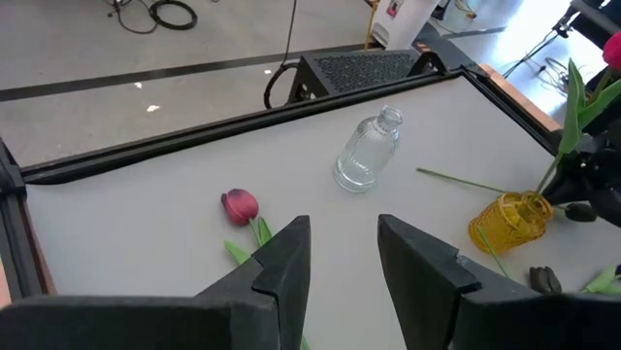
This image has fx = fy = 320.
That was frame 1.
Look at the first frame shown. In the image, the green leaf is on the right.
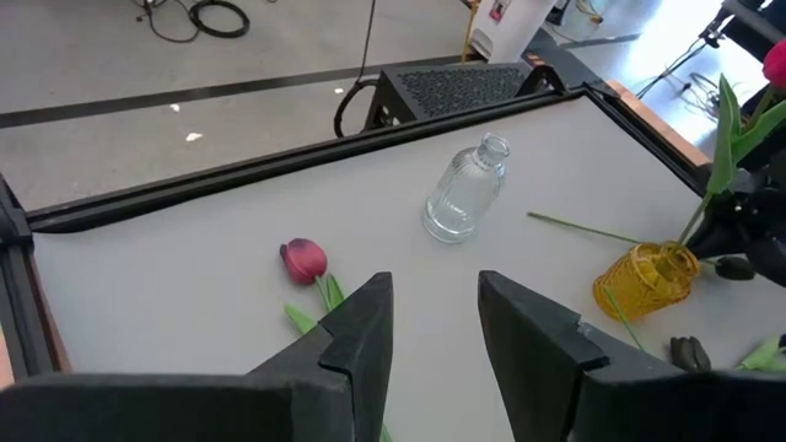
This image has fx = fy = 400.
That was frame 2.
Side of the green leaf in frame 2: right.
